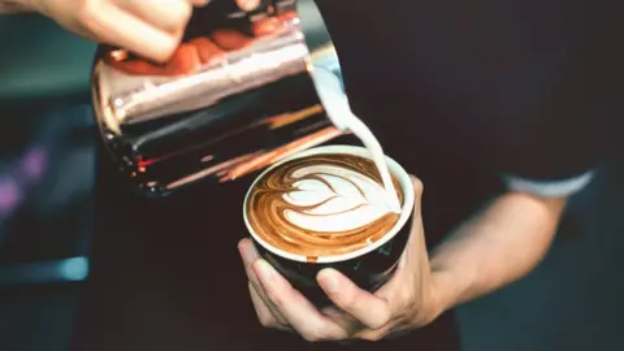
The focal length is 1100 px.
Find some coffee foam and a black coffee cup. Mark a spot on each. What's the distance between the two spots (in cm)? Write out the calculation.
Coffee foam: pixel (321, 206), depth ≈ 62.5 cm
Black coffee cup: pixel (350, 263), depth ≈ 57.6 cm
Gap across the image ≈ 3.2 cm
Depth gap = 62.5 - 57.6 = 4.9 cm
Distance = sqrt(gap across the image^2 + depth gap^2) = sqrt(3.2^2 + 4.9^2) = 5.9 cm
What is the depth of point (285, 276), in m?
0.596
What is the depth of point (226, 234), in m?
0.754
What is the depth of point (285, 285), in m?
0.591
